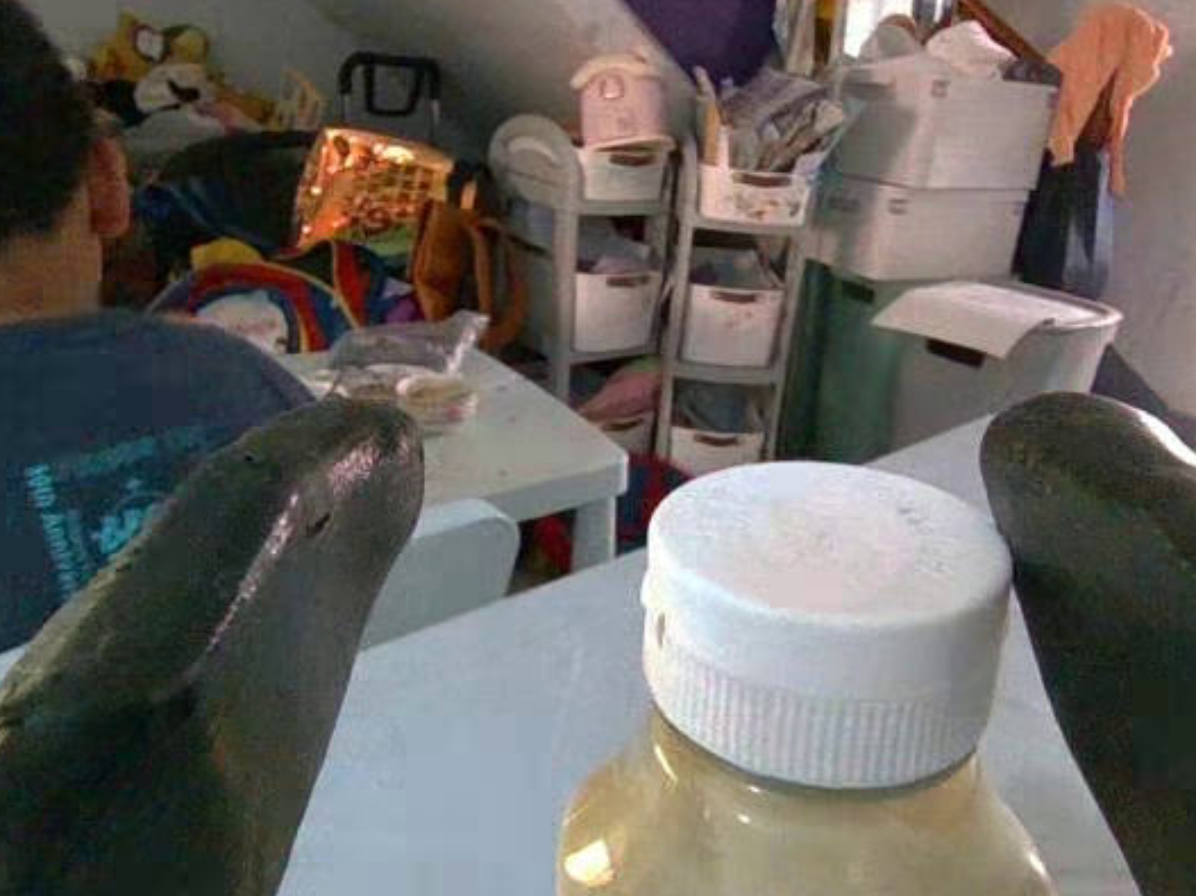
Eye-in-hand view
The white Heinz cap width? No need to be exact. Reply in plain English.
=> It measures about 3 cm.
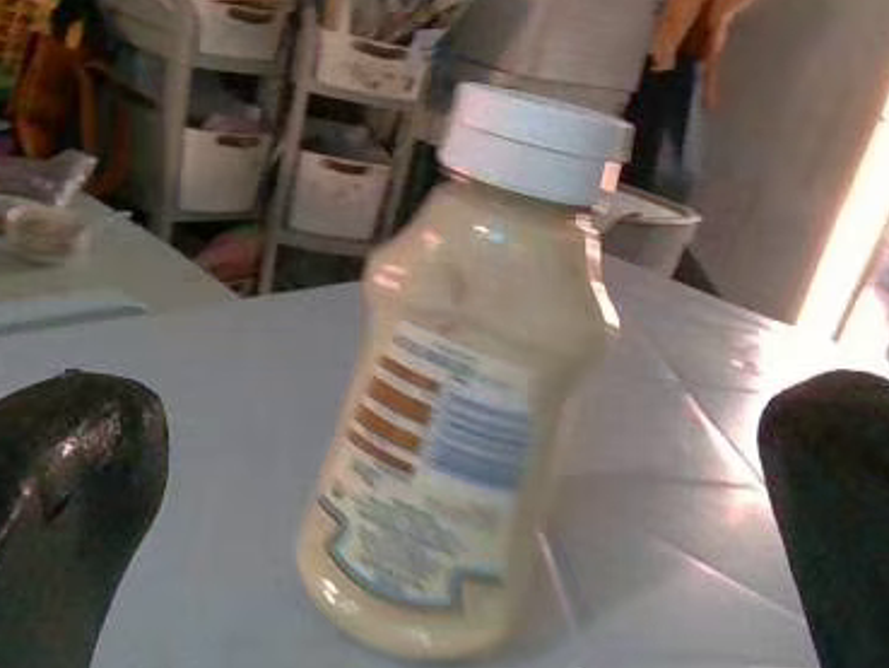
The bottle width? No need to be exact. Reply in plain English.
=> It measures about 5 cm.
